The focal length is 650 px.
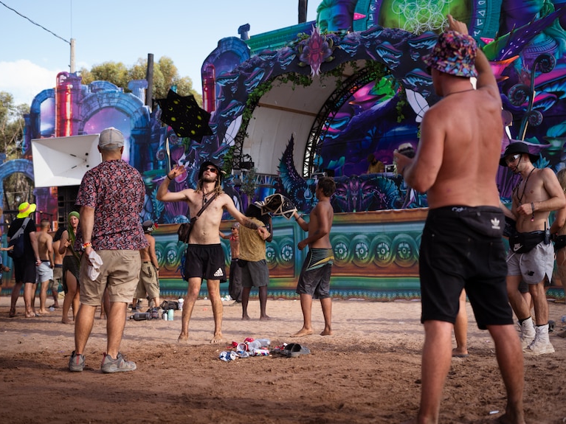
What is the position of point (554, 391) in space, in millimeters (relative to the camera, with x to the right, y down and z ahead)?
(1834, 1211, 4413)

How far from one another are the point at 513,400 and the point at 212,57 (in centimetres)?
1927

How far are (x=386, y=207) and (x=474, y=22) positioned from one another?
5.46 m

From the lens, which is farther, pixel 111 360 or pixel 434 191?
pixel 111 360

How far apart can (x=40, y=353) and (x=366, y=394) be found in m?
3.96

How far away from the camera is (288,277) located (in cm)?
1462

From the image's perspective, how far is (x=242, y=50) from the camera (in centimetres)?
2080

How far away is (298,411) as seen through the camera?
393 centimetres

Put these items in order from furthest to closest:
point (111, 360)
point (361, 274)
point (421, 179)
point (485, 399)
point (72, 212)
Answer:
point (361, 274) → point (72, 212) → point (111, 360) → point (485, 399) → point (421, 179)

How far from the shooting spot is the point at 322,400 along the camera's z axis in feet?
13.8

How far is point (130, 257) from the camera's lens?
567 centimetres

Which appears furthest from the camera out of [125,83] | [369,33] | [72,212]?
[125,83]

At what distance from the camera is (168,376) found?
5265 millimetres

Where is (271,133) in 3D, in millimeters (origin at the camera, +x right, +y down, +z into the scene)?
(-375, -2481, 20590)

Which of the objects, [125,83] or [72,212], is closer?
[72,212]

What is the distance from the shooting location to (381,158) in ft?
72.5

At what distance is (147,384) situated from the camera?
16.1 ft

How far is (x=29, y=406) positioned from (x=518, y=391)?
296cm

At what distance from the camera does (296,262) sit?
14.5 metres

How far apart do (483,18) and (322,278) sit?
38.7 feet

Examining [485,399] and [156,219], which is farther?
[156,219]

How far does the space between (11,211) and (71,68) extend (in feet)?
46.3

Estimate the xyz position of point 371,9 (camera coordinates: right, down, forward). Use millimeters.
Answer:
(2541, -5825, 18679)
